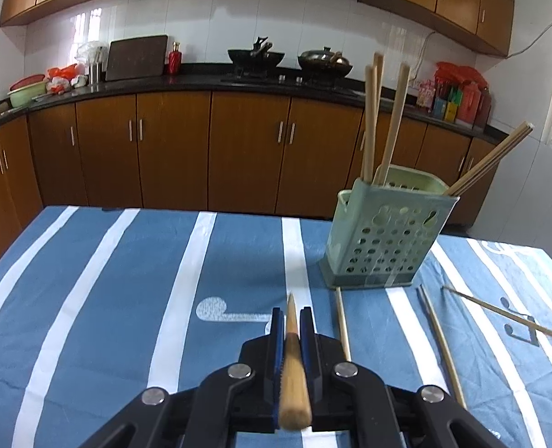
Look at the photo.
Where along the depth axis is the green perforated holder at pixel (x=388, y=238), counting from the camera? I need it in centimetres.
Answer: About 29.5 cm from the camera.
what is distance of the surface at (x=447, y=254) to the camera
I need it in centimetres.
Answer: 43.3 cm from the camera.
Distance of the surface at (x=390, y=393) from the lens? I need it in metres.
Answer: Maybe 0.065 m.
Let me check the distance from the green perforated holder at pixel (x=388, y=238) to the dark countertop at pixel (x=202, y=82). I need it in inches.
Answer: Straight line: 50.5 in.
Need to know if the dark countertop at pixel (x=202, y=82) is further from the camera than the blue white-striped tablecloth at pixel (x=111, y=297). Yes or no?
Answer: yes
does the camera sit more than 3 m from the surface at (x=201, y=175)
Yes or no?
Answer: no
